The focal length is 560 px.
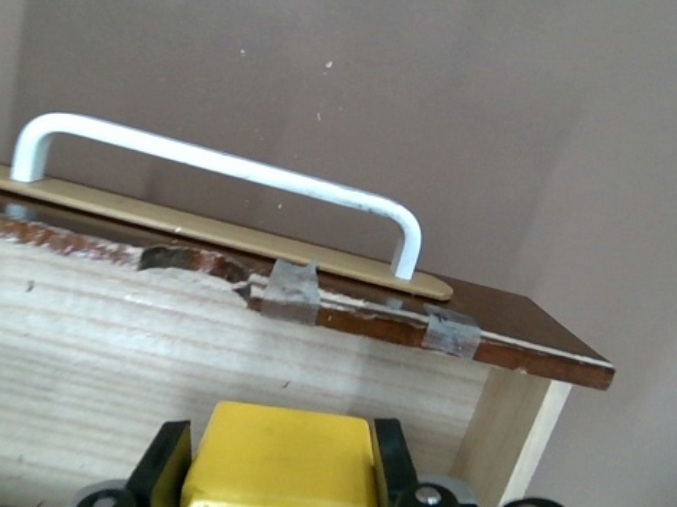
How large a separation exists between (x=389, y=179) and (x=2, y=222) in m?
0.251

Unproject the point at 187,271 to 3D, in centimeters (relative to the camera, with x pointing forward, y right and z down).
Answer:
(20.5, -5.6, 0.7)

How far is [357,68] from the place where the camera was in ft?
1.154

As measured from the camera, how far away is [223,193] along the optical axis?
0.372 m

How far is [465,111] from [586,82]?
0.267ft

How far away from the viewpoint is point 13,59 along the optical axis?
0.332 m

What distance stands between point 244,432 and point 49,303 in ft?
0.477

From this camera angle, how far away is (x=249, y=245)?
0.213m

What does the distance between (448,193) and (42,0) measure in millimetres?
283

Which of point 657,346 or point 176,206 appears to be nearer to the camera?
point 176,206

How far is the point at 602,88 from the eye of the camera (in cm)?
36.9

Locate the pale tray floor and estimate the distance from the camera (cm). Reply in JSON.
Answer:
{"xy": [42, 342], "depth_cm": 25.7}

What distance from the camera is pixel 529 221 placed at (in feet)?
1.296

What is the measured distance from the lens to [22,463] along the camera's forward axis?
27.4 centimetres

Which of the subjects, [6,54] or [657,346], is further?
[657,346]

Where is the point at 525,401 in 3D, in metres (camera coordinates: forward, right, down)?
(0.249, 0.082, 0.065)

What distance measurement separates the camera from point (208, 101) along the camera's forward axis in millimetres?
351

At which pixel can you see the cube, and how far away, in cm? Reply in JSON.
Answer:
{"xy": [278, 486], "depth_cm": 13.6}

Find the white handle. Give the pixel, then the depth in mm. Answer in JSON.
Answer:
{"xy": [215, 164], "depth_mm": 216}

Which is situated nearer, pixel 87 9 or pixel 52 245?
pixel 52 245
